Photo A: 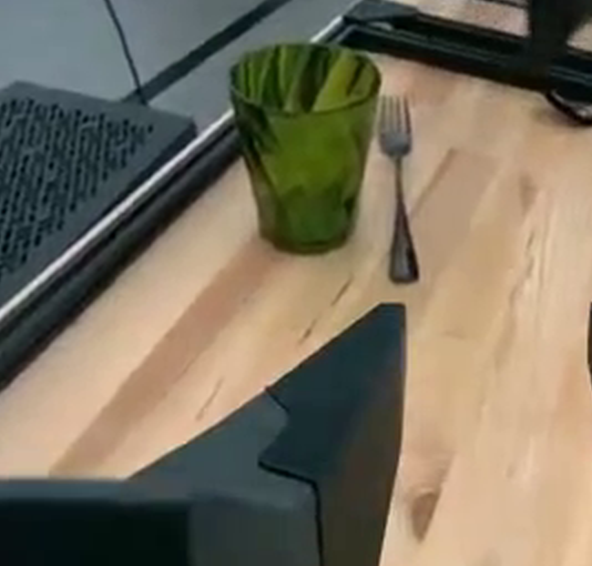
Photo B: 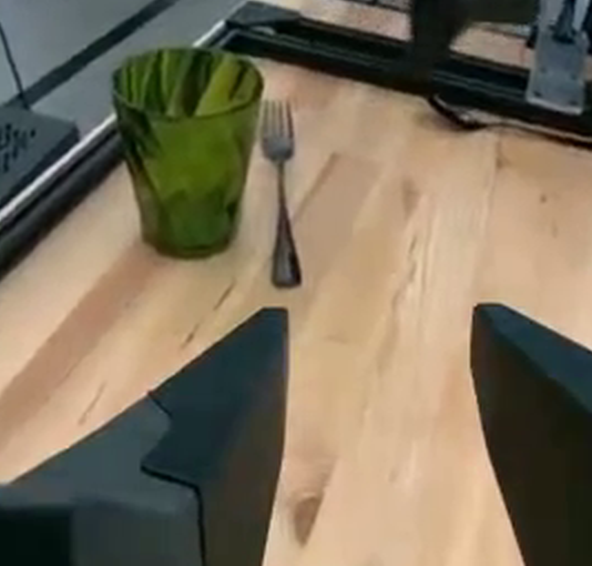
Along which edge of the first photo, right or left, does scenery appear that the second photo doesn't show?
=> Left.
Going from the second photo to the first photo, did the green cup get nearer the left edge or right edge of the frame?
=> Right edge.
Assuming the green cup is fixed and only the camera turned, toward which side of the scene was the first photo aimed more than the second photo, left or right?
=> Left.
